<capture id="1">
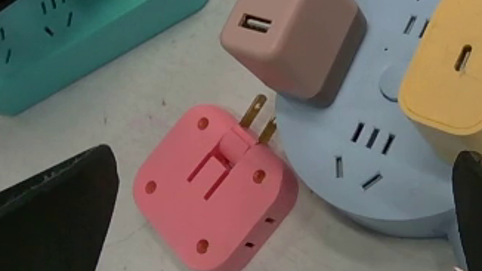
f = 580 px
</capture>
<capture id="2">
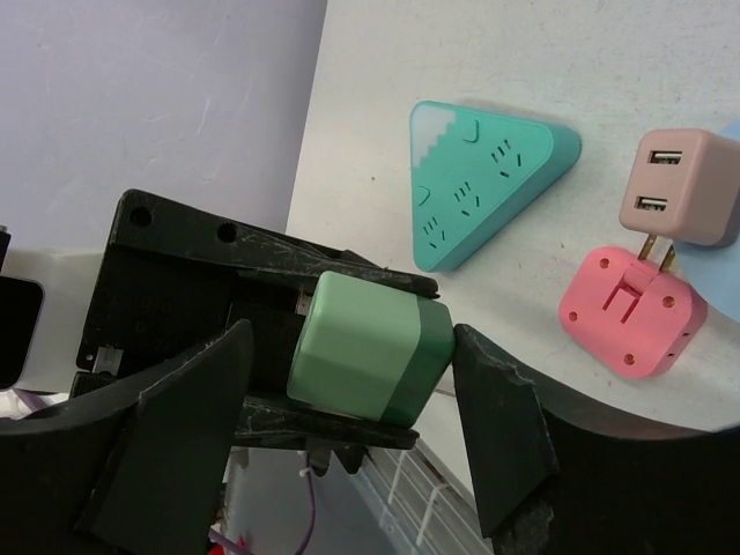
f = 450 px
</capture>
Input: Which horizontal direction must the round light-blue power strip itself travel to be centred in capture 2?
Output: left
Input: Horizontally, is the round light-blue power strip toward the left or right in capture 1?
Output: right
